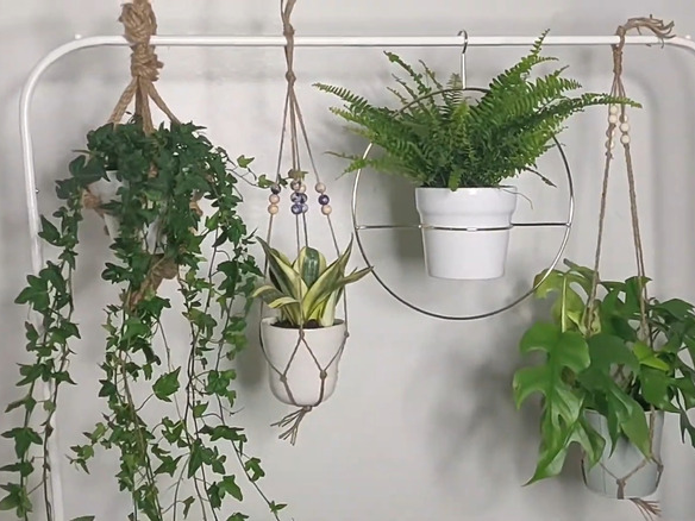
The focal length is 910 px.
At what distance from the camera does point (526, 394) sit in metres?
1.19

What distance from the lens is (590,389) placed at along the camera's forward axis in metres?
1.19

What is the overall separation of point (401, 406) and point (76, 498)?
51 centimetres

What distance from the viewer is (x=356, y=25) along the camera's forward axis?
1374 millimetres

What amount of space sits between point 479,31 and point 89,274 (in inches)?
27.4

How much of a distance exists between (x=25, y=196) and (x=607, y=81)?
899 millimetres

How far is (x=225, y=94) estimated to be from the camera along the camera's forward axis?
135 centimetres

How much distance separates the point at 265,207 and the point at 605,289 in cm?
54

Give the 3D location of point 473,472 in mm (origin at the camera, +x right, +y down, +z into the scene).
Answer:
(198, 336, 1427)

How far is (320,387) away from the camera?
1201mm

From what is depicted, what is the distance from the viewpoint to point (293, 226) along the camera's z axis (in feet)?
4.49

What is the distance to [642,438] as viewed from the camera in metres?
1.19

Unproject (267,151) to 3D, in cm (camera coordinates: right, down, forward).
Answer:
(-12, -16, 136)

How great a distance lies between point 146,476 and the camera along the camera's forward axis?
118 centimetres

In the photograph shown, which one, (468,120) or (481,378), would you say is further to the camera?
(481,378)

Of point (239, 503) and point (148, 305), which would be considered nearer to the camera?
point (148, 305)

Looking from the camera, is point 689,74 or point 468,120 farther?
point 689,74

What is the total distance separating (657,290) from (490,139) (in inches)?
18.1

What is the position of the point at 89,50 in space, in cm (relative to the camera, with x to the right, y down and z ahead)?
(-37, -30, 131)

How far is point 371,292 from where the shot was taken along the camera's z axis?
54.9 inches

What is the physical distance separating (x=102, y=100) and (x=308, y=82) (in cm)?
30
